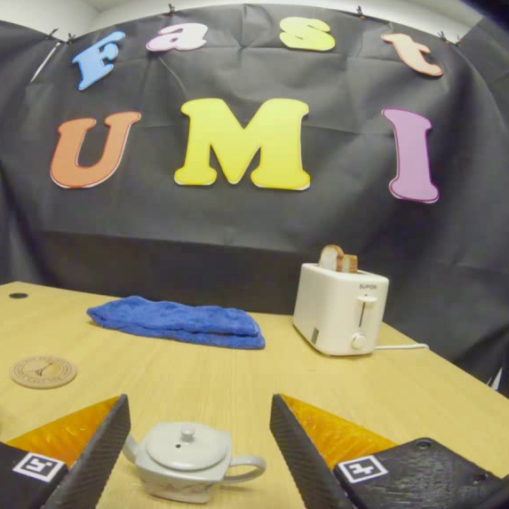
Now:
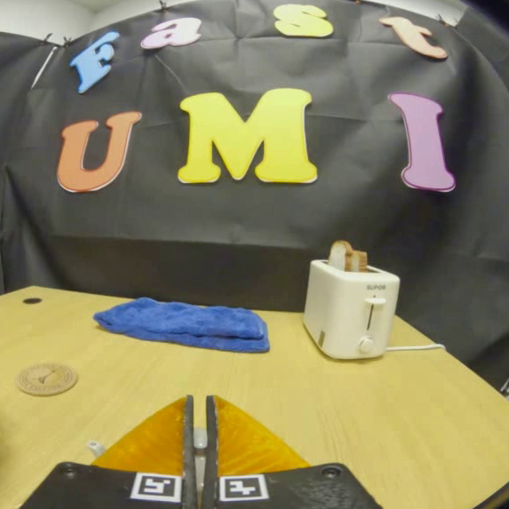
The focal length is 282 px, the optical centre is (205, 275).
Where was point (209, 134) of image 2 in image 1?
[207, 138]
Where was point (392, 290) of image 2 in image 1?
[382, 290]
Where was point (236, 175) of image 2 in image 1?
[232, 179]
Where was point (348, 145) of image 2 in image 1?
[341, 155]
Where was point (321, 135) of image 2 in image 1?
[315, 145]
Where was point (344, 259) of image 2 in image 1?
[335, 262]
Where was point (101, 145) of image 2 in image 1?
[98, 142]
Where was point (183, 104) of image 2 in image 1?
[184, 107]
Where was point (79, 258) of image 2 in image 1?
[67, 254]
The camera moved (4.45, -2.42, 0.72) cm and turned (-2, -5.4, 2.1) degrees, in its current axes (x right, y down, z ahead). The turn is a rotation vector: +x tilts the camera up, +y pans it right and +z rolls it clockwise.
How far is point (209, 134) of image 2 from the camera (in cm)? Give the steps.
Match in image 1: (207, 138)
Lens distortion: too large to triangulate
Depth by eye ≈ 66.2 cm
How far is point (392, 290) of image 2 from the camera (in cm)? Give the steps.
Match in image 1: (382, 290)
Lens distortion: too large to triangulate
Depth by eye ≈ 38.4 cm
